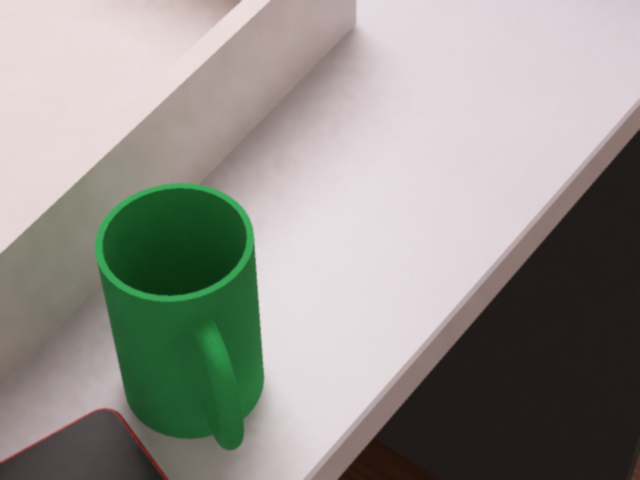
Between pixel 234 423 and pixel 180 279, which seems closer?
pixel 234 423

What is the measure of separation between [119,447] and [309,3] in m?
0.28

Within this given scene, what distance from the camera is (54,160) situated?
2.343 ft

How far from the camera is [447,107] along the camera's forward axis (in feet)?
2.44

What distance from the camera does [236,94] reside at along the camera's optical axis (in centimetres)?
70.1

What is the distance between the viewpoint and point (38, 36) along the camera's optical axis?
30.91 inches

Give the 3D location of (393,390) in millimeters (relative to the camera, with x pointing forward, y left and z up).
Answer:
(622, -35, -72)

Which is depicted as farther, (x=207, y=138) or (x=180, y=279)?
(x=207, y=138)

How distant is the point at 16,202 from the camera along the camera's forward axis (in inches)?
27.30

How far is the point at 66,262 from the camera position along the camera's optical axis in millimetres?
623

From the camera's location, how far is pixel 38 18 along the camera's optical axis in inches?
31.36

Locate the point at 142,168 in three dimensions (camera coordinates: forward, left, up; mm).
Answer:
(648, 88, 35)

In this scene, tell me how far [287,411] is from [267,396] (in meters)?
0.01

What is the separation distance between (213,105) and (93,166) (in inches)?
3.81

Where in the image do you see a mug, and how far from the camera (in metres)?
(181,329), 0.537 metres

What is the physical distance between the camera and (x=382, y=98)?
749 mm

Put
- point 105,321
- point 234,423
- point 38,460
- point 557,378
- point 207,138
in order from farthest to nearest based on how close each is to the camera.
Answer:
point 557,378 → point 207,138 → point 105,321 → point 38,460 → point 234,423

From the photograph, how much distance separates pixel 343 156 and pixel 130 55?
0.493 ft
